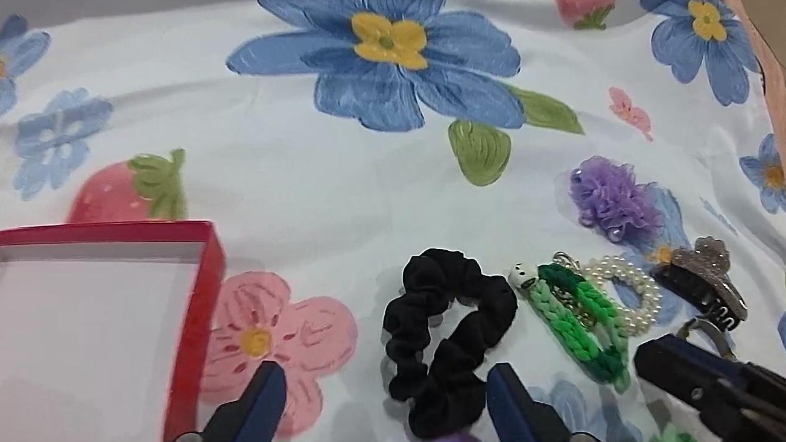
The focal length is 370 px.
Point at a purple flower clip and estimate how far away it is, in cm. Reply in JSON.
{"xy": [605, 193], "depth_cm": 23.1}
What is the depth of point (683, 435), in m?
0.15
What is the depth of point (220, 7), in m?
0.26
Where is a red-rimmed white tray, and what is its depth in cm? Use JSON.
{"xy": [72, 344], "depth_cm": 14.3}
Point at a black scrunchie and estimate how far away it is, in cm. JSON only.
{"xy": [448, 392], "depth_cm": 14.4}
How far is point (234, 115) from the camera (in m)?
0.23
